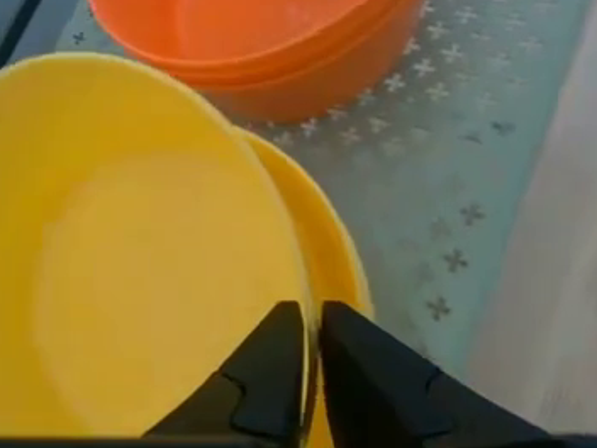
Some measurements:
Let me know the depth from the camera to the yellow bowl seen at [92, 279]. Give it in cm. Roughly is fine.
15
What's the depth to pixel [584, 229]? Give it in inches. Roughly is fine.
12
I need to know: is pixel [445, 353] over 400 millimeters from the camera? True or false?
false
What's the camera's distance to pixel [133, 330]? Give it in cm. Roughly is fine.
15
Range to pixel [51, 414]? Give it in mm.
151
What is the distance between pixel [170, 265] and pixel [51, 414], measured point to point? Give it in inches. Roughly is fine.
2
